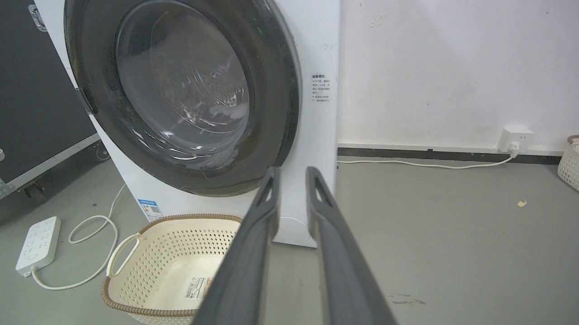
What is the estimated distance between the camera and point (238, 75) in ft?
1.39

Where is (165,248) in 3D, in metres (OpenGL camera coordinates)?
(-0.341, -0.246, -0.614)

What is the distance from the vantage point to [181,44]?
0.42 metres

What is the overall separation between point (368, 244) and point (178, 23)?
708 millimetres

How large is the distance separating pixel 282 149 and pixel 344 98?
60.5cm

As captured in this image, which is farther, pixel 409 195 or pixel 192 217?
pixel 409 195

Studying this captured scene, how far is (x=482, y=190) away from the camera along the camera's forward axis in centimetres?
77.9

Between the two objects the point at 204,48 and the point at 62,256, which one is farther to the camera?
the point at 62,256

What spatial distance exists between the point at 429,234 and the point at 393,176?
290 millimetres

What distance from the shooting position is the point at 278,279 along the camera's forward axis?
0.58 meters

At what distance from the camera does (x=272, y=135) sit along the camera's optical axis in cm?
39.5

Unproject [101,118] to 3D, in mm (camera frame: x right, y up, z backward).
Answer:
(-422, 97, -491)

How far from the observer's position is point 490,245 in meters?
0.60

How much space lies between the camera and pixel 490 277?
1.736 feet

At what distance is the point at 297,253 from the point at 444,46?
2.766 feet

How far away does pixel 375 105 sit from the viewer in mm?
891

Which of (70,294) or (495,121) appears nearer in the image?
(70,294)
